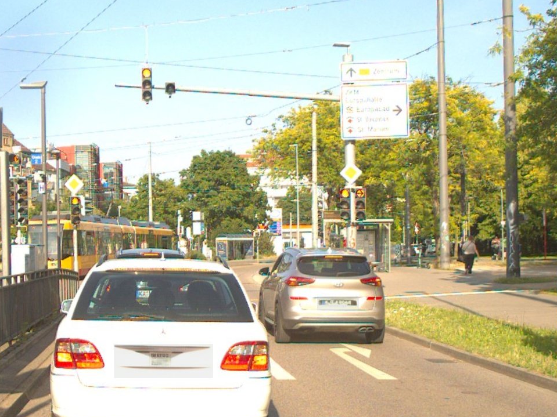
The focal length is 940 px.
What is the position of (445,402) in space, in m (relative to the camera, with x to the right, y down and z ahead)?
(1.75, 1.96, 10.03)

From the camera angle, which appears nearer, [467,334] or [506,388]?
[506,388]

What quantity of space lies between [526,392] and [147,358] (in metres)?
5.54

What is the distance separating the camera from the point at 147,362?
691 centimetres

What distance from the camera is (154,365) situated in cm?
684

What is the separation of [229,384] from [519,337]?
9102 mm

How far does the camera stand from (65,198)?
27.6 m

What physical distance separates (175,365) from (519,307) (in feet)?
52.0

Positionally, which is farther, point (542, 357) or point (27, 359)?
point (542, 357)

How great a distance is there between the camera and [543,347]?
14038 mm

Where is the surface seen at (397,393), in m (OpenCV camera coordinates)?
(1.34, 2.00, 10.71)

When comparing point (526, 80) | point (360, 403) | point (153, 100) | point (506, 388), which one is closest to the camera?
point (360, 403)

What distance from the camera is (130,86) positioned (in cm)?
2443

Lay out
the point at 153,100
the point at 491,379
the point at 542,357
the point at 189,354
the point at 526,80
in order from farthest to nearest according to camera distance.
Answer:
the point at 526,80 → the point at 153,100 → the point at 542,357 → the point at 491,379 → the point at 189,354

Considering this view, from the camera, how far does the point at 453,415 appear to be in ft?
30.1

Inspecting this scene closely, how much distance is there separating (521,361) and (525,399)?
2322mm

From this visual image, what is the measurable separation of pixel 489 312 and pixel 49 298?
9.24 meters

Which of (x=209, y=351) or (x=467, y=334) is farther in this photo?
(x=467, y=334)

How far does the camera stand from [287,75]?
24918 millimetres

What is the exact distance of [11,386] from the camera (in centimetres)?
959

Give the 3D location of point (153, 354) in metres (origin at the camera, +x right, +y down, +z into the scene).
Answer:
(-0.92, 1.03, 6.83)

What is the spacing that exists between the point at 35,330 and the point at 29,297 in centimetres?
71

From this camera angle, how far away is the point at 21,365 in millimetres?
11426
